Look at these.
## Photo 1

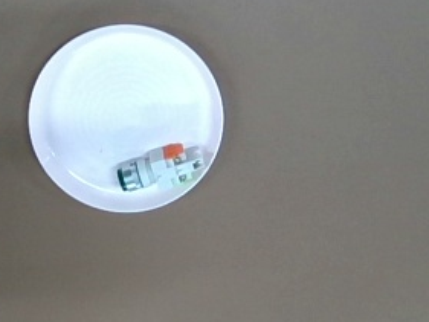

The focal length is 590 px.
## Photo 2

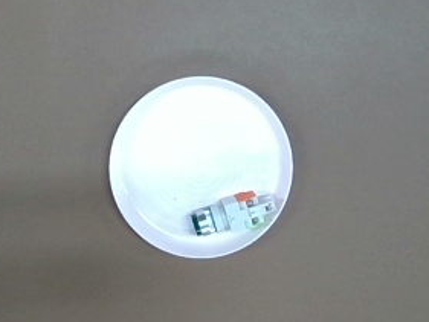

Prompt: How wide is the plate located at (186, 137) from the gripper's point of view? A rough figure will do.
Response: Looks like 188 mm.

